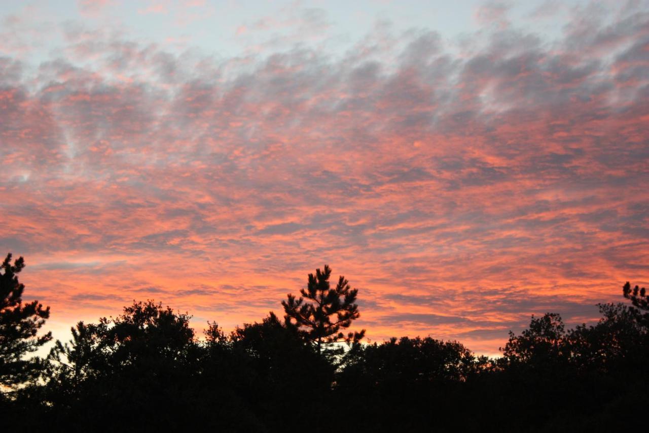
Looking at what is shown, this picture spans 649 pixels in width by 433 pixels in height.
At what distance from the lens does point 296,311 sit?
58.7 m

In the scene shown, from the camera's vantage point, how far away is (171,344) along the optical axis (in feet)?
116

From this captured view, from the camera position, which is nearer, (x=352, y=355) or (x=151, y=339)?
(x=151, y=339)

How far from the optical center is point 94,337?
3750 cm

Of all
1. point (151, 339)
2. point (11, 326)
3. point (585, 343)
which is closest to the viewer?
point (151, 339)

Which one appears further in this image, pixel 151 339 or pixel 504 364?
pixel 504 364

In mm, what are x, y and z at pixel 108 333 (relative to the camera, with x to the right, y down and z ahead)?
(-14253, 7738, 37000)

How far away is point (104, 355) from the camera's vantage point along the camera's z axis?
3528 centimetres

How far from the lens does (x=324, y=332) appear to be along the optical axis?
5772 centimetres

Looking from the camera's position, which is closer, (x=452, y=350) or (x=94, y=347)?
(x=94, y=347)

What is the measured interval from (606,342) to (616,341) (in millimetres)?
807

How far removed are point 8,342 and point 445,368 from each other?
37073 mm

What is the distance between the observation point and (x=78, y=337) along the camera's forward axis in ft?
137

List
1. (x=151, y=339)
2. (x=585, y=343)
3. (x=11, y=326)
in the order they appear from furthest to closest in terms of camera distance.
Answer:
(x=585, y=343) > (x=11, y=326) > (x=151, y=339)

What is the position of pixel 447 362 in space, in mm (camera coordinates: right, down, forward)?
(11807, 13974, 53781)

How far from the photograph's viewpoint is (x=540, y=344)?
52.0 m

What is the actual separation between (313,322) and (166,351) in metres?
25.0

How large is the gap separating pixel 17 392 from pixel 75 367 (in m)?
6.04

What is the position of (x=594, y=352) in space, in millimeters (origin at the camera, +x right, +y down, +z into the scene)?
(23201, 11677, 48125)

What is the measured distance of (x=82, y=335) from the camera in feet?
127

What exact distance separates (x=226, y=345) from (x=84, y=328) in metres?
10.1

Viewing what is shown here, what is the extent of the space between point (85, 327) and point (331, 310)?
26495 mm

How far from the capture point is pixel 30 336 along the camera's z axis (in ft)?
137
